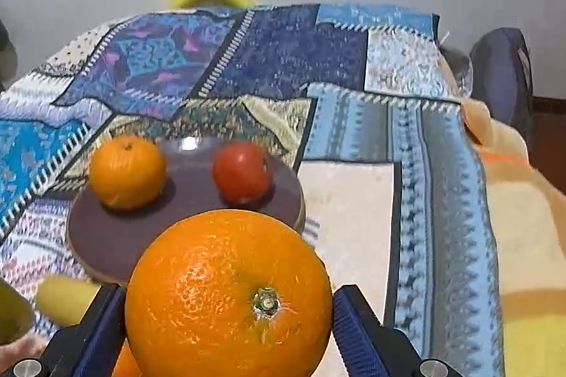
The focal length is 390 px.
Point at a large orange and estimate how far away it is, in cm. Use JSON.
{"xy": [229, 313], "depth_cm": 9.5}
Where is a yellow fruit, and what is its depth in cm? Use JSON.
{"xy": [64, 298], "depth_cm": 24.8}
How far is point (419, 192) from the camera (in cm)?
30.4
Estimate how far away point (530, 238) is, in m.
0.25
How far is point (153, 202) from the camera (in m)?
0.34
